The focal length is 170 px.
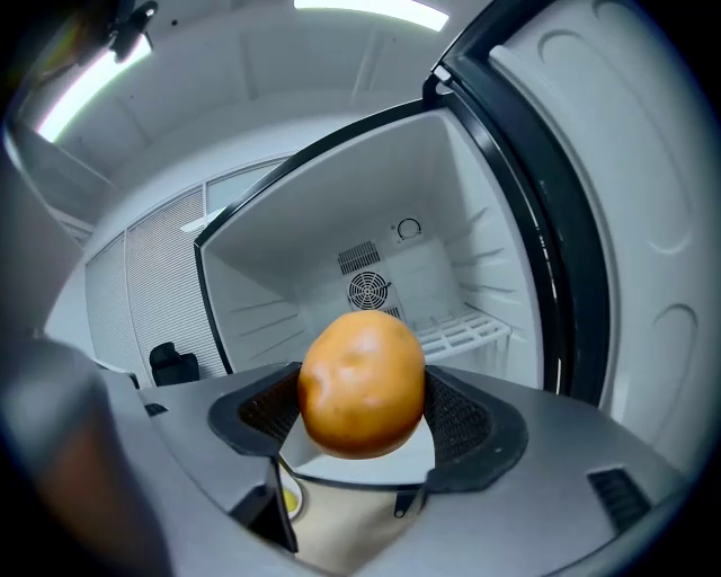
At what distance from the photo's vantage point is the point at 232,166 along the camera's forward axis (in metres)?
1.12

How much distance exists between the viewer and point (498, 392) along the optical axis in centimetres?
4.5

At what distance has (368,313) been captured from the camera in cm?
9.1

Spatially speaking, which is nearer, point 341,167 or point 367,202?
point 341,167

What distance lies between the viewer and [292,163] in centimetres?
15.1

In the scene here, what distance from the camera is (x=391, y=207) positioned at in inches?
11.79

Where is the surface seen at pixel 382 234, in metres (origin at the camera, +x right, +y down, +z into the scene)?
(0.040, -0.103, 0.333)

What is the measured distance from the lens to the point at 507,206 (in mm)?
105

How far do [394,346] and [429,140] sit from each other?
199mm

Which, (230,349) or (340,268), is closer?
(230,349)

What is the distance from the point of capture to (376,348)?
0.07 metres

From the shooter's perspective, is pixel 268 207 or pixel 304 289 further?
pixel 304 289

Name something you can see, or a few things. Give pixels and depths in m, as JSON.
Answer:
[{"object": "round orange fruit", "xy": [362, 383], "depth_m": 0.064}]

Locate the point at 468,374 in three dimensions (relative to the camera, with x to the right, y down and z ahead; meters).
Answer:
(0.046, 0.039, 0.062)

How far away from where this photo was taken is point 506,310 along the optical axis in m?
0.15

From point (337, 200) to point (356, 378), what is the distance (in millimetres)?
224

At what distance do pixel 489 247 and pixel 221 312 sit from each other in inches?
14.00

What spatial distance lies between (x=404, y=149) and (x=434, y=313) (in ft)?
0.90
